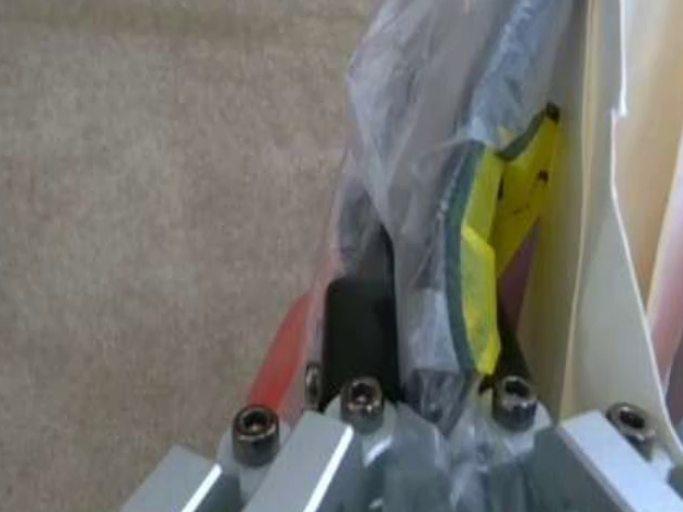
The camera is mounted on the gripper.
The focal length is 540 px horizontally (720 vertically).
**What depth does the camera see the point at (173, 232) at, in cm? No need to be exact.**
Close to 52 cm.

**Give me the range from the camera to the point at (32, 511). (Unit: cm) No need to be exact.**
Looks like 39 cm.

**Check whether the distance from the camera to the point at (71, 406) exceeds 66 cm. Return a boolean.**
false

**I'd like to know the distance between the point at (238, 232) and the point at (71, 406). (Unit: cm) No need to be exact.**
Looks like 19 cm.

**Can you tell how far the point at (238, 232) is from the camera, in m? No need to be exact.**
The depth is 0.54 m.

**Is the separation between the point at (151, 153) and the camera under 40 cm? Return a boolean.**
false

